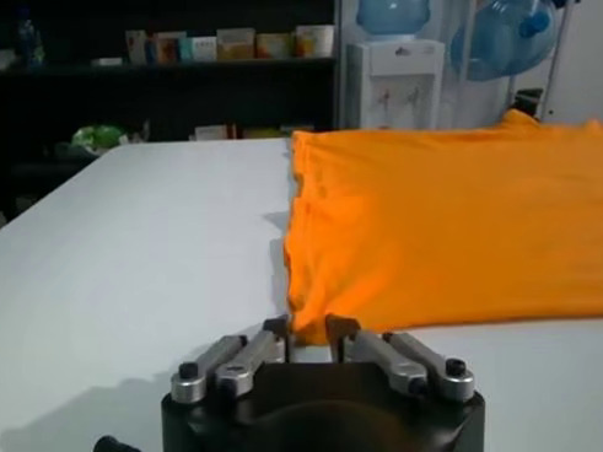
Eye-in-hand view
(1) The spot at (388, 257) to the T-shirt at (470, 221), how far? Reply in plain English.
Solution: Best guess: 9.7 centimetres.
(2) Which has the larger depth value, the T-shirt at (470, 221) or the spot at (388, 257)? Reply in plain English.
Solution: The T-shirt at (470, 221), it's more distant.
(3) how far the spot at (168, 54) from the spot at (499, 148)
Reply in plain English.
Solution: Close to 151.1 centimetres.
